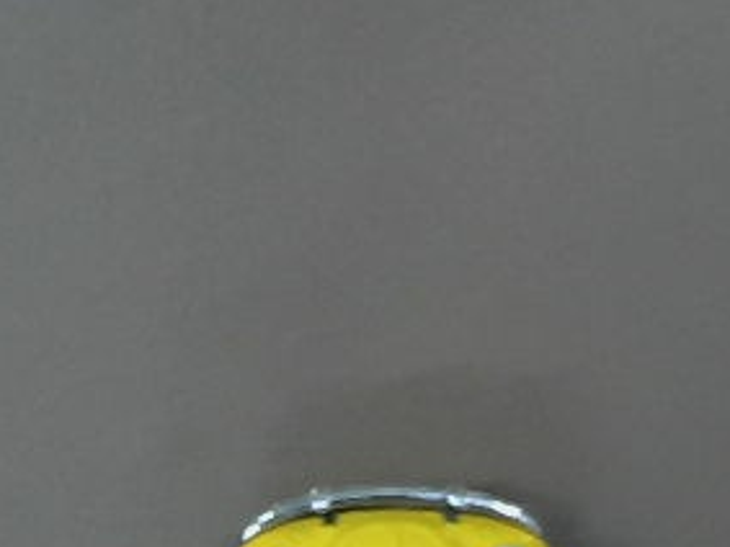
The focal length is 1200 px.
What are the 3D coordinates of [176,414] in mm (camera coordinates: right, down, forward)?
(-29, 22, 186)

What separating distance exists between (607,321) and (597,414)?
0.014m

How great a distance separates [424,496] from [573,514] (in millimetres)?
26

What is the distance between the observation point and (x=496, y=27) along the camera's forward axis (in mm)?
182

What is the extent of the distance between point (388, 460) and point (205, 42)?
0.070 m

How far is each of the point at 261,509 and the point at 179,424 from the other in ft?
0.060

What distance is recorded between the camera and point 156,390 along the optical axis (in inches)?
7.29

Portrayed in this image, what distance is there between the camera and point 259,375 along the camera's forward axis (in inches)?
7.30

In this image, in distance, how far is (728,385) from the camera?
0.613ft

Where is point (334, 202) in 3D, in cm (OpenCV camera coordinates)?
(-0.5, -1.1, 18.3)

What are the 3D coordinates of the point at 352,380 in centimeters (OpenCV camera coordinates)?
(-0.2, 1.6, 18.6)

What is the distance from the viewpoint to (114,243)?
18.3 centimetres

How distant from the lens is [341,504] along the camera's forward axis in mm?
176

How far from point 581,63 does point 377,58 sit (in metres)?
0.031

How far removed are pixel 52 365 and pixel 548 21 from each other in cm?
9.3

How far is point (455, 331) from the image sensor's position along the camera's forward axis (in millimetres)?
185

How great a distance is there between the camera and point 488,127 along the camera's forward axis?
18.3cm

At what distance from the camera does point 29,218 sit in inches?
7.19
